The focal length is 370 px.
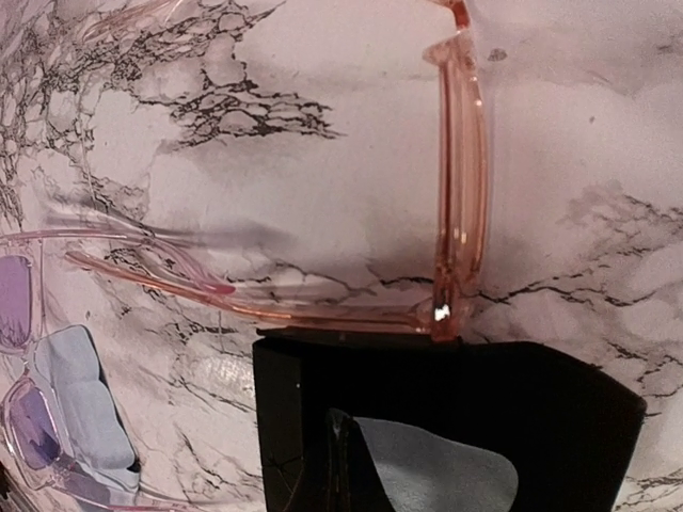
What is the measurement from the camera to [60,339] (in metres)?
0.163

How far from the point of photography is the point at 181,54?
0.127 m

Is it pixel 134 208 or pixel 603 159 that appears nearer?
pixel 603 159

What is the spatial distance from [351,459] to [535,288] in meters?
0.067

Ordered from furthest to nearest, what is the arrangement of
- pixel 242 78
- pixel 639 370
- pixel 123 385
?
pixel 123 385 → pixel 242 78 → pixel 639 370

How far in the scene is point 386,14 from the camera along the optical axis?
101mm

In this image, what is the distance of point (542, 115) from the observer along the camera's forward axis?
0.089 metres

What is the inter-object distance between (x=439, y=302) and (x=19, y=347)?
0.267 metres

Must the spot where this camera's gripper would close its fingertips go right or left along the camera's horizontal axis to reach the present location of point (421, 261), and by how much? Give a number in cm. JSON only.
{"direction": "right", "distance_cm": 2.4}

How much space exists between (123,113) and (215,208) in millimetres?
72

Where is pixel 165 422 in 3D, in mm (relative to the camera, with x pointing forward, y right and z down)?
(139, -73, 74)

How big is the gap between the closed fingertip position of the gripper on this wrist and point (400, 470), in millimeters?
27

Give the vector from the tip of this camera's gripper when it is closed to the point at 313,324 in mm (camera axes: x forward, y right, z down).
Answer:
(21, -7, -29)

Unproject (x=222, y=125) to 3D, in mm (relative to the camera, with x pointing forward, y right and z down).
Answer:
(121, -39, -45)

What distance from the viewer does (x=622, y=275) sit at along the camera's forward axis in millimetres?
84

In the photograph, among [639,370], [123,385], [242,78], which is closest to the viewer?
[639,370]

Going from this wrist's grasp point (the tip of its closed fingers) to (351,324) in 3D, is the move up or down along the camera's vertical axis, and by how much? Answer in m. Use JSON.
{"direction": "up", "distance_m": 0.030}

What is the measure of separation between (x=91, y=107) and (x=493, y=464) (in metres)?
0.225

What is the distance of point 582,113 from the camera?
0.279ft

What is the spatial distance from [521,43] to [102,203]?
175 mm

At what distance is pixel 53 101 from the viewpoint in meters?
0.159

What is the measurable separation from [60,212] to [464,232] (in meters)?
0.190

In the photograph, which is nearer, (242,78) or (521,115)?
(521,115)

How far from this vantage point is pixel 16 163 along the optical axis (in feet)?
0.579

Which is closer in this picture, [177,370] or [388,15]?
[388,15]

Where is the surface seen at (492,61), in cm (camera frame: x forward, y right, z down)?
(9.2, 4.7, -5.7)

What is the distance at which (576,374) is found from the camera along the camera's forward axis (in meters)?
0.086
